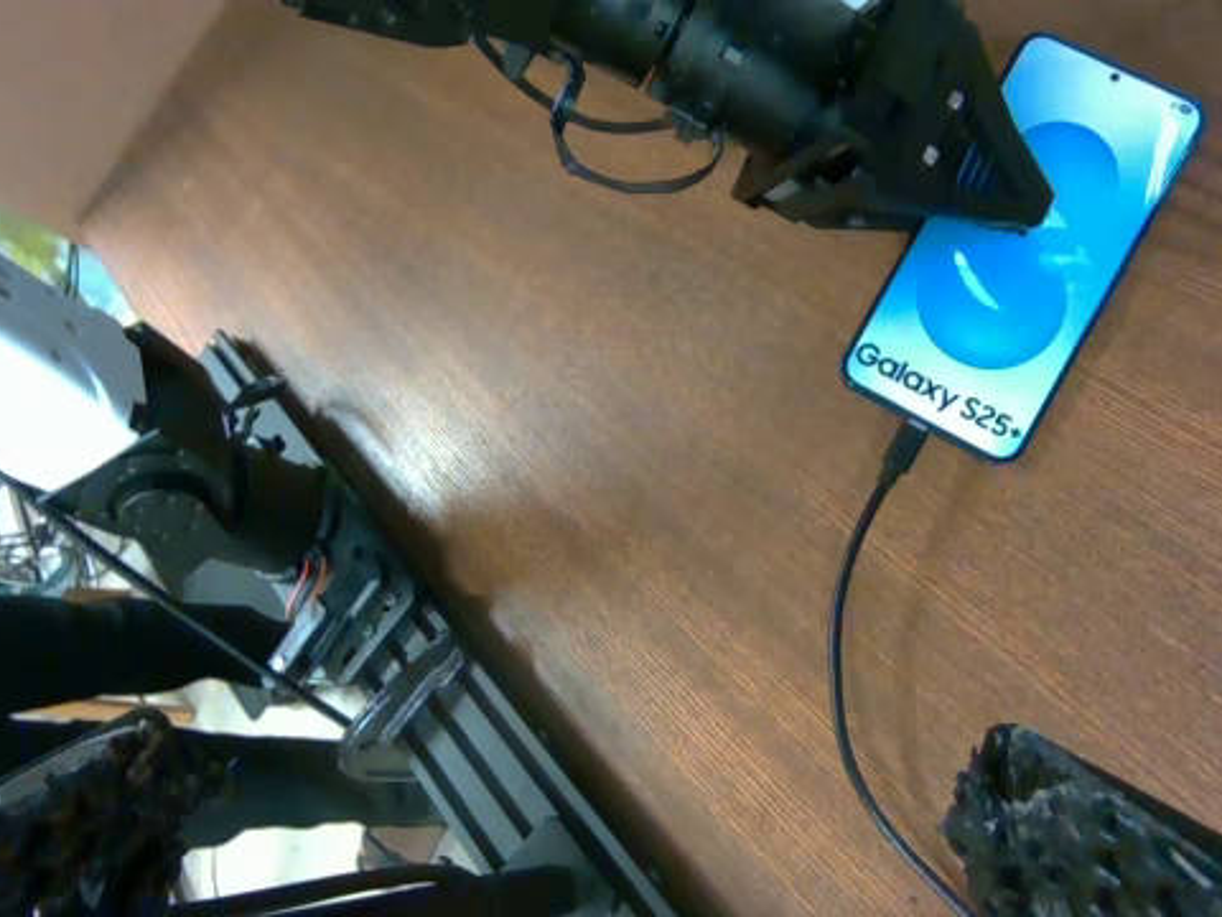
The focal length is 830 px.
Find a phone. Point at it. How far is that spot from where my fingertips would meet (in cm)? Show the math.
Where the fingertips would meet: pixel (582, 759), depth ≈ 9.5 cm
Phone: pixel (961, 355), depth ≈ 31.7 cm
Forward = object depth - fingertip depth = 31.7 - 9.5 = 22.2 cm
Right of the fingertips ≈ 14.5 cm
Down from the fingertips ≈ -7.3 cm
Total distance = sqrt(forward^2 + right^2 + down^2) = sqrt(22.2^2 + 14.5^2 + (-7.3)^2) = 27.5 cm
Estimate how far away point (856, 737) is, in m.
0.313
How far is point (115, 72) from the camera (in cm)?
76.8
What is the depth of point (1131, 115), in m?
0.308
